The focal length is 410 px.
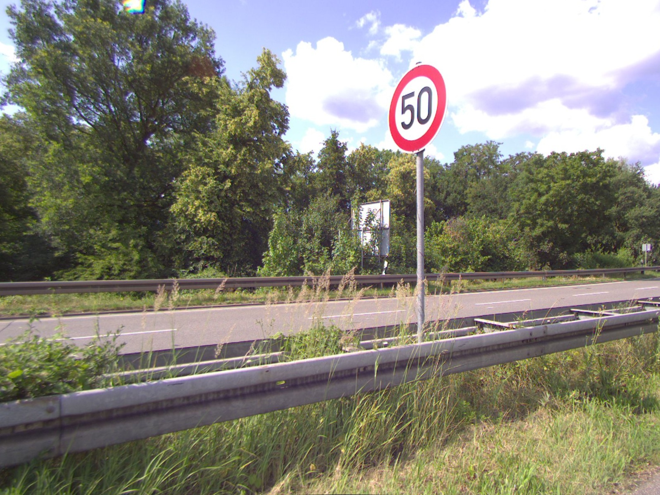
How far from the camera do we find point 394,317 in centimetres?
907

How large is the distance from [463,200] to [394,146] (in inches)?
2234

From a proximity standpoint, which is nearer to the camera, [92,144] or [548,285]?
[548,285]

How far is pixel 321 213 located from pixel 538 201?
17379 millimetres

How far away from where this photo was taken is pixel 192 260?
19.9 meters

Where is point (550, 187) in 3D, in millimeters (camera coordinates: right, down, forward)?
(15036, -3901, 27098)

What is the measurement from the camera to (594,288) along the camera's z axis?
1673cm

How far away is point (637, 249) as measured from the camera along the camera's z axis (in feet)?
120

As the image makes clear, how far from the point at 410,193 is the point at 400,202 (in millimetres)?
1609

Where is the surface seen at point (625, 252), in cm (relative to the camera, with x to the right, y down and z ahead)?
(2882, 44, 3841)

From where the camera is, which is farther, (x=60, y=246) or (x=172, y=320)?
(x=60, y=246)

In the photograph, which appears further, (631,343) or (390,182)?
(390,182)

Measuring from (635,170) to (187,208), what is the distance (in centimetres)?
4351

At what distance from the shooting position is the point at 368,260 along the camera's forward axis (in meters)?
16.8

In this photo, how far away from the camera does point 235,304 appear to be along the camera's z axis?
12359 mm

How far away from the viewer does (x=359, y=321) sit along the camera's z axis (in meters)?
8.36

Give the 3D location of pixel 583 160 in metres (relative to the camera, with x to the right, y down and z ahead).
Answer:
(17.76, -5.88, 27.80)

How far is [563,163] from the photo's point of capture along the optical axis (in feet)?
96.1

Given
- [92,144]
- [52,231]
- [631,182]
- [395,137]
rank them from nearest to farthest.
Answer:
[395,137], [52,231], [92,144], [631,182]

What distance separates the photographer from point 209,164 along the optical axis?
2065 centimetres

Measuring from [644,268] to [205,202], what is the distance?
116 feet

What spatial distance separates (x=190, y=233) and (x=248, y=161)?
4534 millimetres

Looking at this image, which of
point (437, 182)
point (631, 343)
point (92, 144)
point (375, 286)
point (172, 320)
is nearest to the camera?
point (631, 343)
